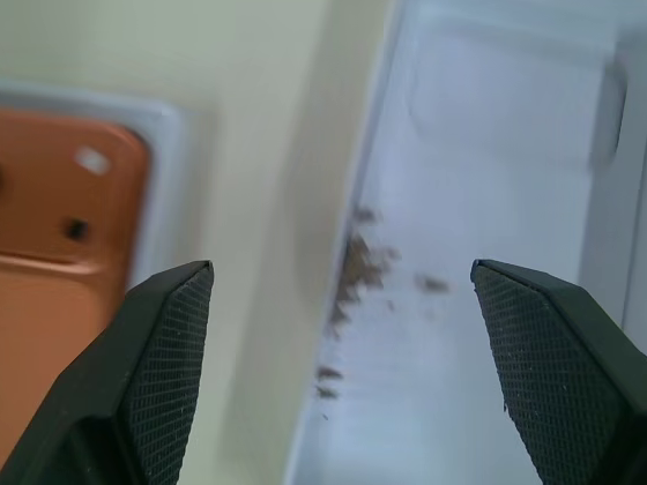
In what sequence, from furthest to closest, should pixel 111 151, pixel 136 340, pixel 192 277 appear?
pixel 111 151 > pixel 192 277 > pixel 136 340

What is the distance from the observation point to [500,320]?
93 mm

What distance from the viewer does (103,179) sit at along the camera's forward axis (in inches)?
5.80

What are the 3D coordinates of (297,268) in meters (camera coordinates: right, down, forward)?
(-0.009, 0.009, 0.159)

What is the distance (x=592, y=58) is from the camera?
17.6 centimetres

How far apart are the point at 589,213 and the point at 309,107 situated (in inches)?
4.31

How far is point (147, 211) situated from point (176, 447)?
0.096 meters

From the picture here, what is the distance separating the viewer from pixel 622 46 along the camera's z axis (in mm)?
175

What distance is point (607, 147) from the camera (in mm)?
172

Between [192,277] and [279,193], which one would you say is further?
[279,193]

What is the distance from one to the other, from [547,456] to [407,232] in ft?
0.317

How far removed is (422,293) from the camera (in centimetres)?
16.1

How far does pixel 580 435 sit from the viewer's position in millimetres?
67

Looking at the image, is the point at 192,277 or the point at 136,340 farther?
the point at 192,277

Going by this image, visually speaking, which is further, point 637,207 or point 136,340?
point 637,207

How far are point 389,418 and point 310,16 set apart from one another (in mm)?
147

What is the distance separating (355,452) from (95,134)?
13.8 centimetres

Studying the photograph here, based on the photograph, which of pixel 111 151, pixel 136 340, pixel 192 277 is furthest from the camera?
pixel 111 151

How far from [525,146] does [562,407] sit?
0.122 m

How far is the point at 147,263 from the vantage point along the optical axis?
0.151 metres

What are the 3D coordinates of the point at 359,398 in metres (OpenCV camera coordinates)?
(0.012, 0.053, 0.155)

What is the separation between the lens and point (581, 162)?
172mm

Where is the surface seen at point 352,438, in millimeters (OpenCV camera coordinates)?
(10, 65, 152)
